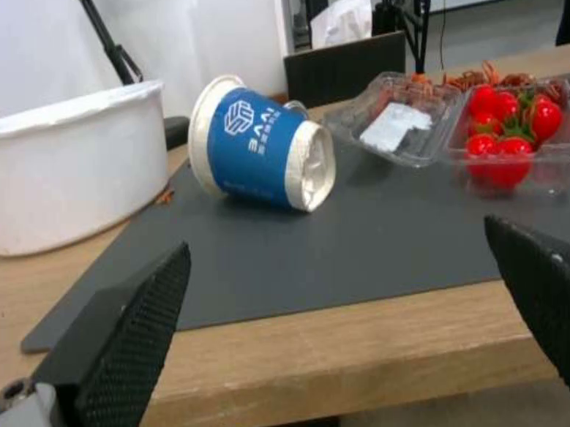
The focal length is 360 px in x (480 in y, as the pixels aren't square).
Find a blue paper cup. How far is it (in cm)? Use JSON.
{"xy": [259, 145], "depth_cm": 29.3}
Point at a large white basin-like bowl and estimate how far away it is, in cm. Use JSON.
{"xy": [57, 163], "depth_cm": 31.2}
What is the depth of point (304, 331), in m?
0.191
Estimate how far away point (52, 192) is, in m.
0.319
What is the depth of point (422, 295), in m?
0.196
